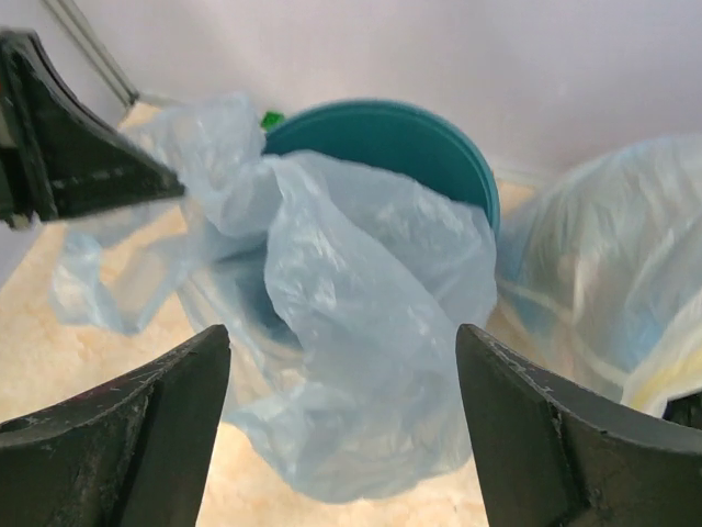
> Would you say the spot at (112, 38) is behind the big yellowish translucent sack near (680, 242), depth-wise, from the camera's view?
Yep.
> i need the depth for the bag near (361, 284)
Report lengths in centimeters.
22 centimeters.
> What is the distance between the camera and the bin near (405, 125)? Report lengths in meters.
0.44 meters.
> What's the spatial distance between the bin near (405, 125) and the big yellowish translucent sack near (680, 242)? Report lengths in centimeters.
25 centimeters.
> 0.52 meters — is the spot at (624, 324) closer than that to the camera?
Yep.
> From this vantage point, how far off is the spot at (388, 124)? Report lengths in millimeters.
451 millimeters.
